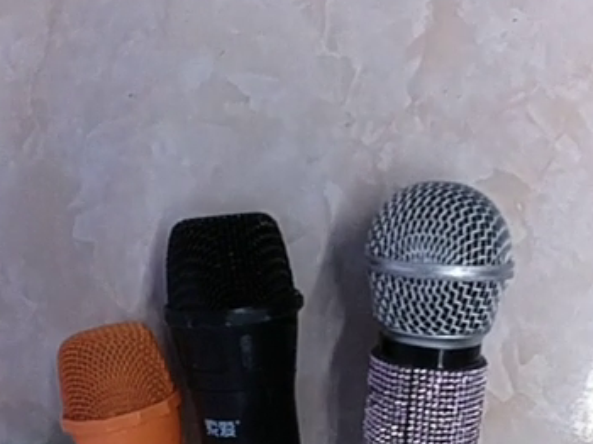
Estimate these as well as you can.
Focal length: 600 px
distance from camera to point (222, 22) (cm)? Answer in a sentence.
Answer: The depth of point (222, 22) is 24.1 centimetres.
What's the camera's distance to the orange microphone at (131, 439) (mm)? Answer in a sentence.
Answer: From the viewpoint of this photo, the orange microphone at (131, 439) is 203 millimetres away.
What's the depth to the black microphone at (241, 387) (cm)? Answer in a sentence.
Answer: The distance from the camera to the black microphone at (241, 387) is 19.4 centimetres.
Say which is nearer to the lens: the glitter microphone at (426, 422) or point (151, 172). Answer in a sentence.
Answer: Between the glitter microphone at (426, 422) and point (151, 172), the one more in the foreground is the glitter microphone at (426, 422).
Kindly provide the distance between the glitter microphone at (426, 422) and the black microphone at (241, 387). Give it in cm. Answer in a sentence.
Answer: The vector from the glitter microphone at (426, 422) to the black microphone at (241, 387) has a length of 6.1 centimetres.
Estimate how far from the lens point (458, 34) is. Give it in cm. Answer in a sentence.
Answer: From the lens, point (458, 34) is about 22.0 centimetres away.
